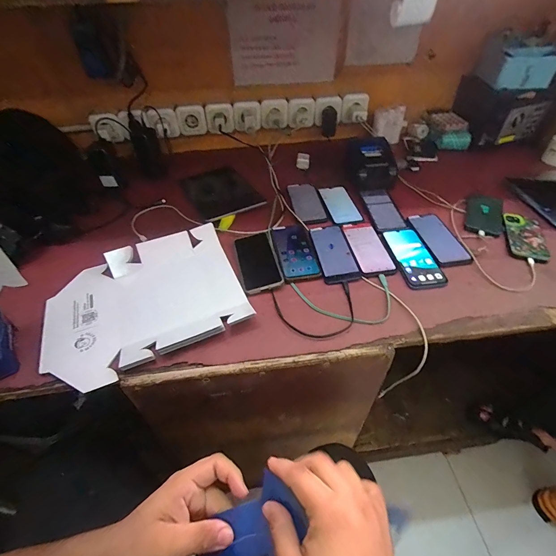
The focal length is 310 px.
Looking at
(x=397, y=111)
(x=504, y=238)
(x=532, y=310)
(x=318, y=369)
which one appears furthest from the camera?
(x=397, y=111)

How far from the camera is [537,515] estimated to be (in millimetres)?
1020

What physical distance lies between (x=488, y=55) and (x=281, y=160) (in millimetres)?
664

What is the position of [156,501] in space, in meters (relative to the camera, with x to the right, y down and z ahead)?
(-0.111, 0.204, 0.287)

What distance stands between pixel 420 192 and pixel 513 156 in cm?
42.1

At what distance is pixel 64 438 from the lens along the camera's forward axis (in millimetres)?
725

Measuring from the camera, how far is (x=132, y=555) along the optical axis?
262 millimetres

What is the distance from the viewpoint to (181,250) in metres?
0.683

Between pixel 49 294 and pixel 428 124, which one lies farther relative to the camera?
pixel 428 124

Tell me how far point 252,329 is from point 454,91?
1003 millimetres

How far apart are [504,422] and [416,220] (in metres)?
0.721

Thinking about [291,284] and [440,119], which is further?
[440,119]

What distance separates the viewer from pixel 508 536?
99.8 centimetres

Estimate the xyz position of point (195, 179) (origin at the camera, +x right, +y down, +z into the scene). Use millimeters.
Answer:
(-262, -313, 997)

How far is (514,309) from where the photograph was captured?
576 mm

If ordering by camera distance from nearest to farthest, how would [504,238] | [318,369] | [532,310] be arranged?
1. [318,369]
2. [532,310]
3. [504,238]

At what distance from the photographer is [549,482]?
40.62 inches

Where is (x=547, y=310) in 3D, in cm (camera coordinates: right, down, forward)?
(48.9, 5.8, 57.0)

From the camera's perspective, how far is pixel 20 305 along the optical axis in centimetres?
56.6

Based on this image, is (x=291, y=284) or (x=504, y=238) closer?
(x=291, y=284)

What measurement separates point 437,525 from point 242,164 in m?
1.313

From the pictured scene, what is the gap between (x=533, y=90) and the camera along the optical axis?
90.6cm

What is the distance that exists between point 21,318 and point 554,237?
1090mm
